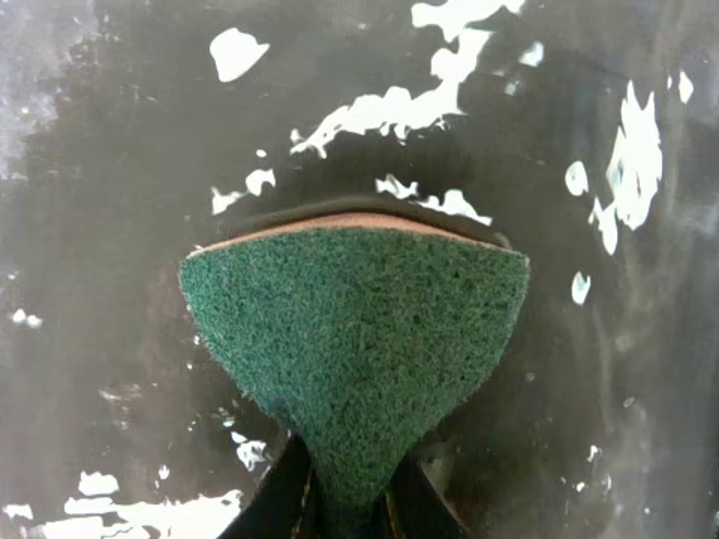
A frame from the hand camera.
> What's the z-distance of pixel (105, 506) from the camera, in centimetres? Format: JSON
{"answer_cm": 10.8}
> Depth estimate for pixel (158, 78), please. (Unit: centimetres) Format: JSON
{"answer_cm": 9.6}
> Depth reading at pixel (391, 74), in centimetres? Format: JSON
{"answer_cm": 9.5}
